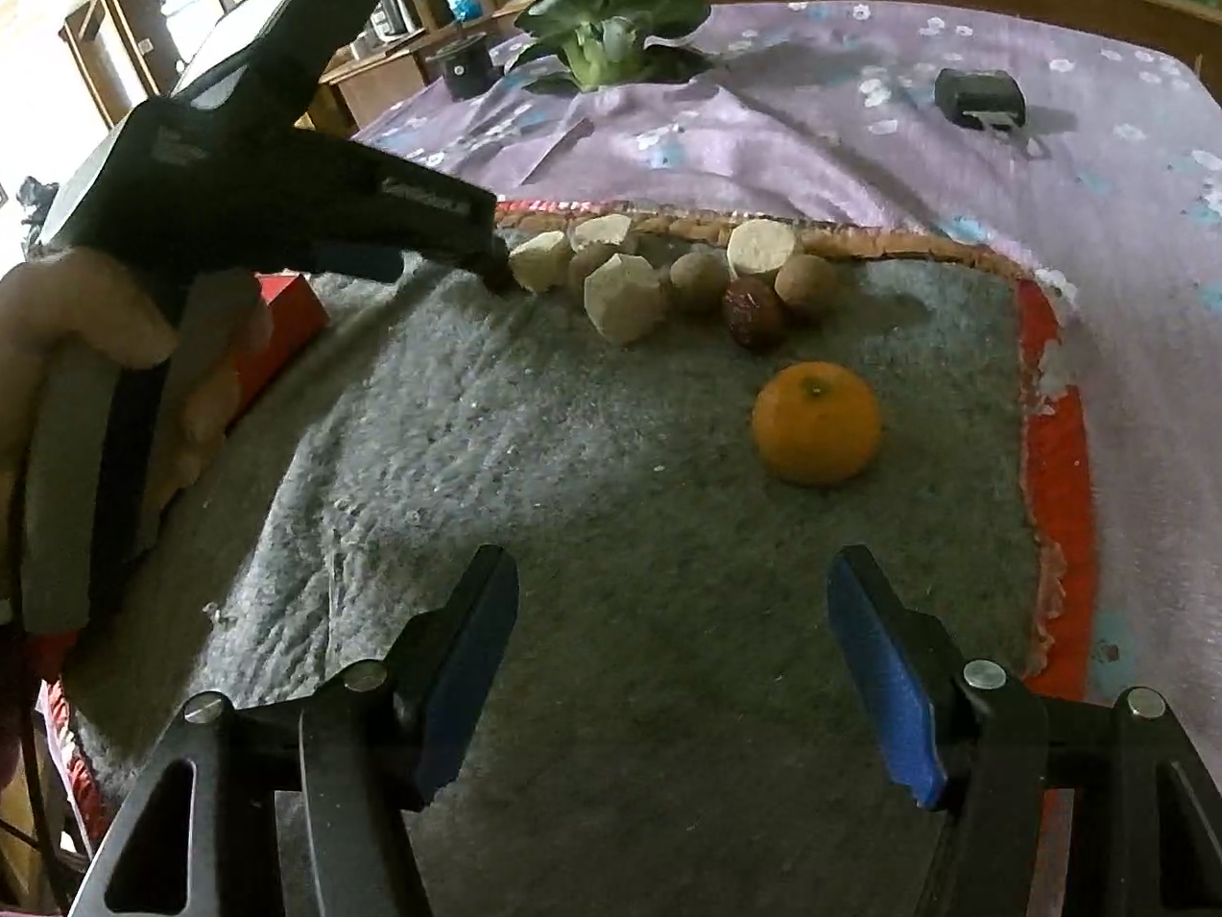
Which way should a virtual pan shift the view, left or right, so that the small orange fruit at pixel (815, 423) drifts toward the centre?

right

Which way must the camera pan, right or left, for the small orange fruit at pixel (815, 423) to leave the frame without ever passing the middle?

left

